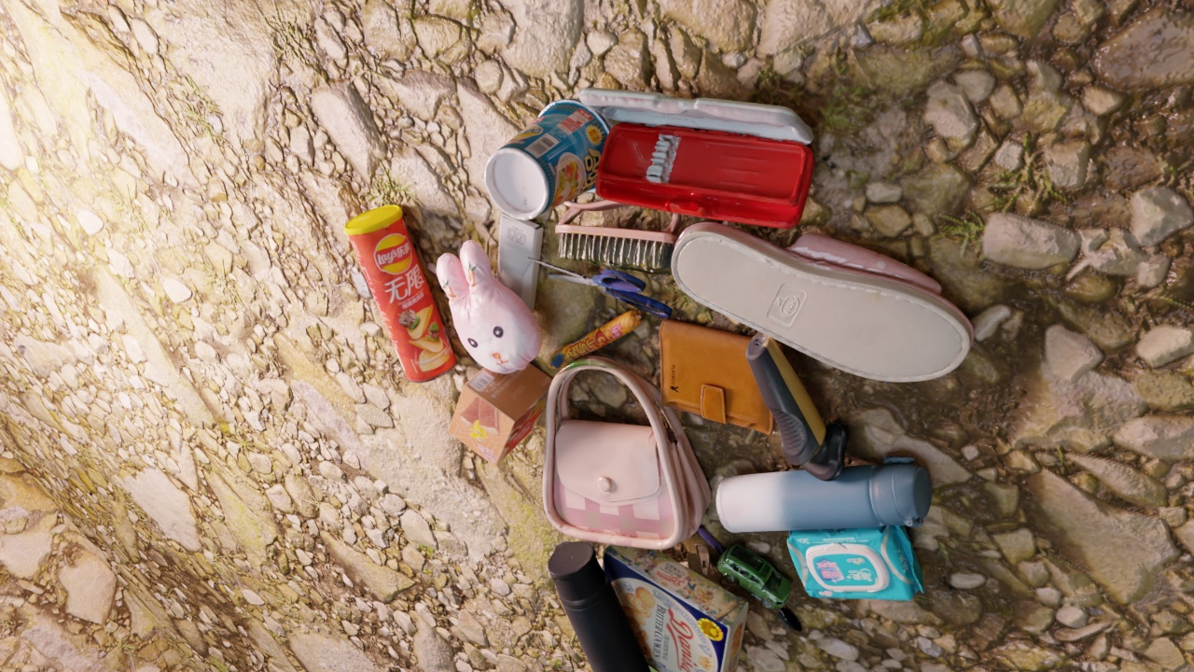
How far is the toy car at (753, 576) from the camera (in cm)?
101.1
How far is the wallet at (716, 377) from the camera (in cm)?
90.2
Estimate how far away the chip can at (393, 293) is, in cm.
105.9
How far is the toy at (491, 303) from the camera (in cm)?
97.8
